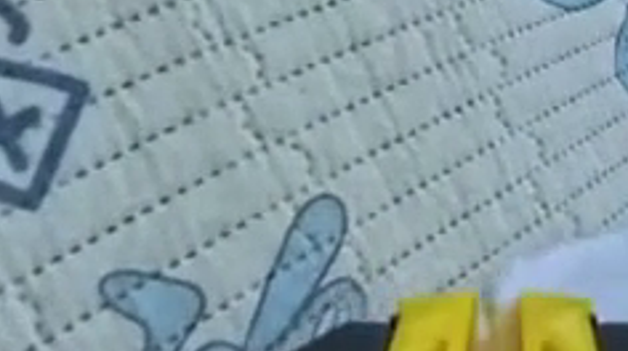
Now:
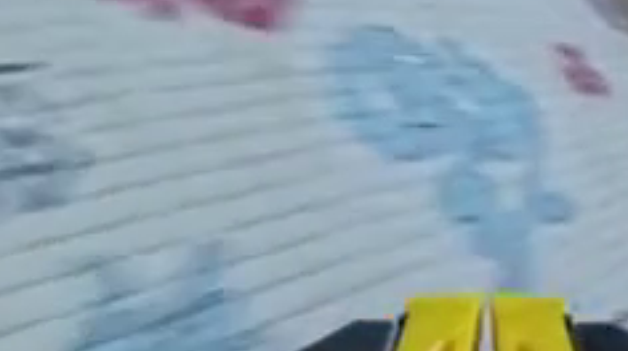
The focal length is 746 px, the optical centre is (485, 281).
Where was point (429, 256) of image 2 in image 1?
[611, 153]
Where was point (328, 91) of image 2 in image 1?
out of view
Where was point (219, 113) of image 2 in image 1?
out of view
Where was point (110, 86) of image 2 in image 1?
out of view
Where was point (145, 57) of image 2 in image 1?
out of view
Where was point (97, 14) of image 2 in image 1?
out of view
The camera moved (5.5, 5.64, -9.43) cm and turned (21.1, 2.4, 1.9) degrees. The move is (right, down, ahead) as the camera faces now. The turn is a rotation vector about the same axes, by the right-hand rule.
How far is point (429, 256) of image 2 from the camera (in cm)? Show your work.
Same point in image 1: (611, 153)
Lens distortion: small
Corrected for the turn = (611, 153) rotated by (-21.1, -2.4, -1.9) degrees = (580, 427)
Disparity in y = 427 - 256 = 171 px
Pixels from centre = 427 - 281 = 146 px
Depth = (focal length · move down - pixels from centre · move ahead) / disparity = (746 · 5.64 - 146 · (-9.43)) / 171 = (4207.44 - (-1376.78)) / 171 = 5584.22 / 171 = 32.7 cm
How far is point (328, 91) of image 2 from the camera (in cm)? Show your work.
Same point in image 1: out of view, so can't triangulate
Depth ≈ 32.9 cm
